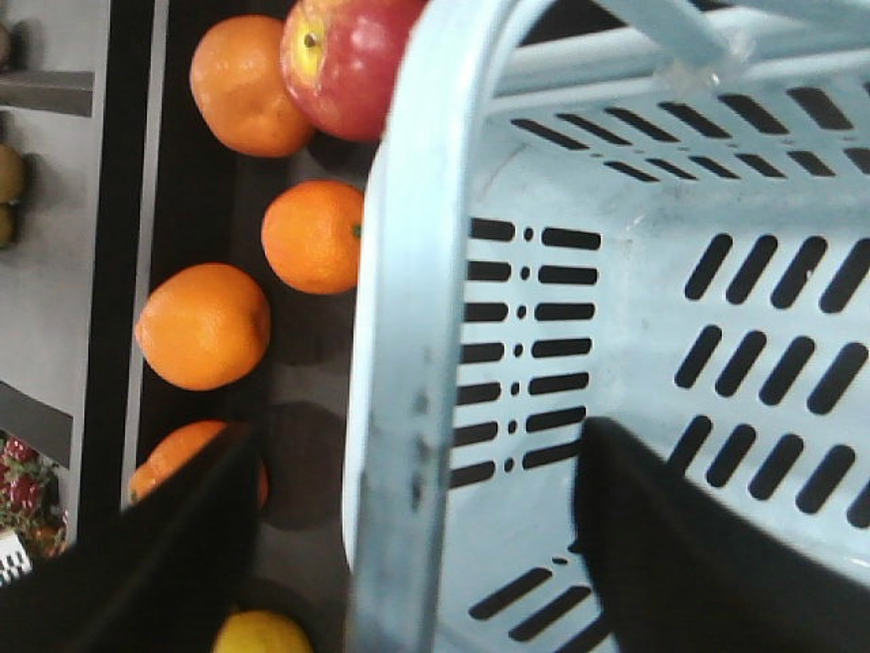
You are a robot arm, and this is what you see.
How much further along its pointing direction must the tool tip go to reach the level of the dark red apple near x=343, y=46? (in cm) 27.0 cm
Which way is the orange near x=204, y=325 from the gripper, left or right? left
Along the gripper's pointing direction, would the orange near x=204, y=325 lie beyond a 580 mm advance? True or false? false
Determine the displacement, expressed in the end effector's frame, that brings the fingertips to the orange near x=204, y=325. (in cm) left: 14.3 cm, then down: 11.5 cm, then forward: 32.5 cm
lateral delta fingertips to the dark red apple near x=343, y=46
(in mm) left: 35 mm
